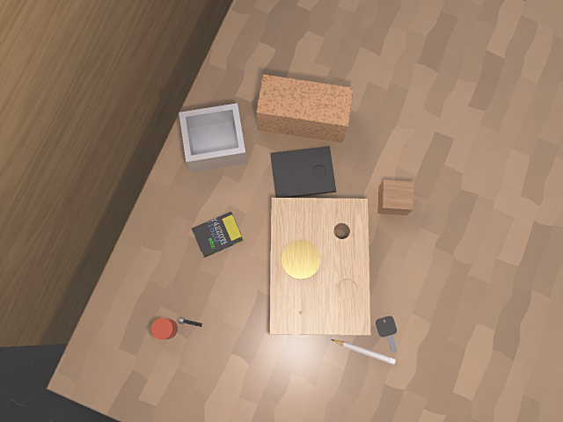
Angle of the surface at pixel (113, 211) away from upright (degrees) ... 0 degrees
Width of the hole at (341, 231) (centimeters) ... 2.3 centimeters
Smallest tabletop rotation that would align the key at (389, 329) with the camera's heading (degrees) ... 18 degrees
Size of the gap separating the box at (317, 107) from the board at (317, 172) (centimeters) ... 1.1 centimeters
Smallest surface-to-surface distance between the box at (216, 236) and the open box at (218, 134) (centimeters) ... 7.1 centimeters
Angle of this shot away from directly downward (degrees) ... 12 degrees
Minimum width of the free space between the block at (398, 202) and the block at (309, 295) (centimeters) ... 2.2 centimeters
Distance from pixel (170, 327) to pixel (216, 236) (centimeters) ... 14.6 centimeters
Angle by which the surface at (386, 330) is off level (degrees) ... 0 degrees
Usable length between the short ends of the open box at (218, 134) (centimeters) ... 6.8 centimeters
